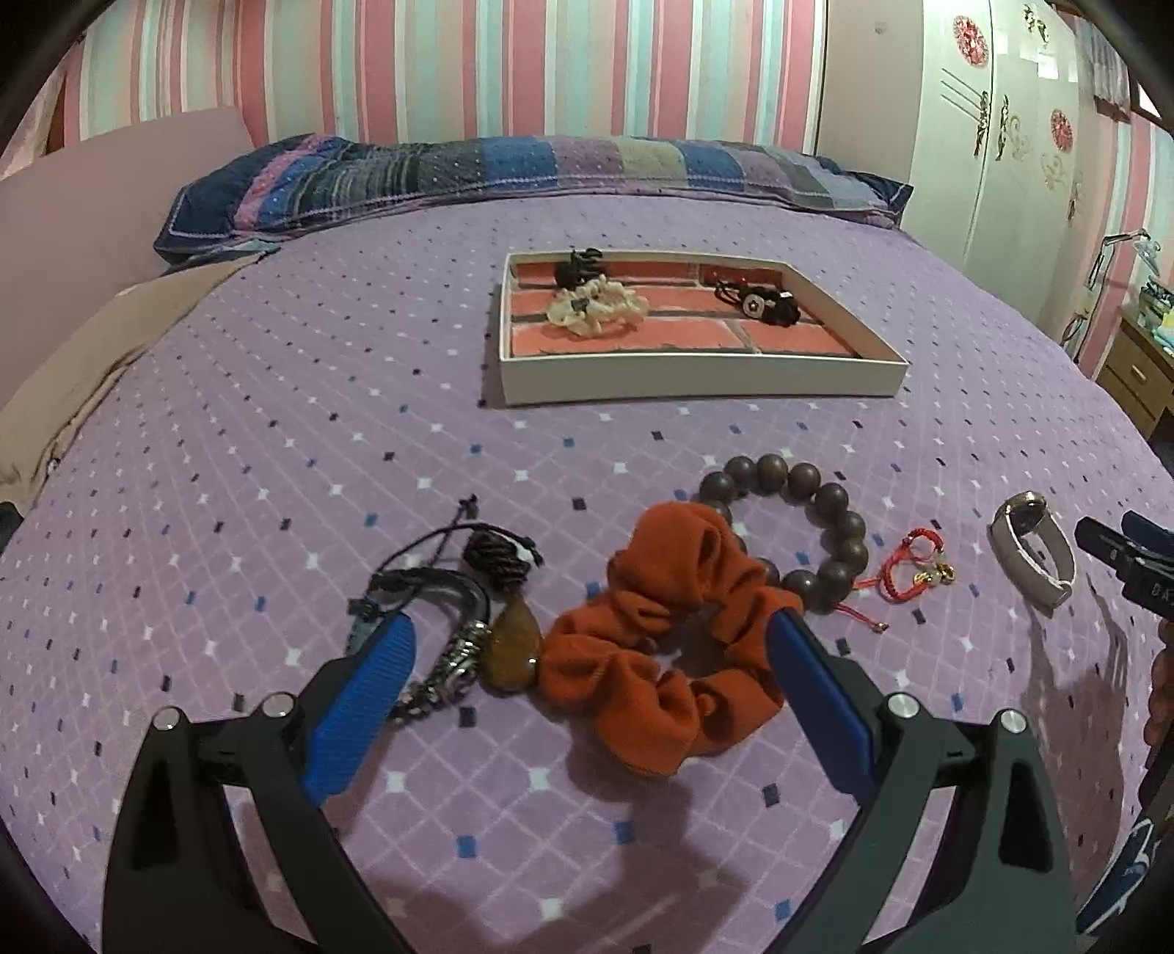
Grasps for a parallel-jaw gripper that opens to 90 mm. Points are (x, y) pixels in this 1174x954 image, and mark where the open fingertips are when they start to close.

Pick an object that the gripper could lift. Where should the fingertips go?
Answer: [[889, 517], [948, 587]]

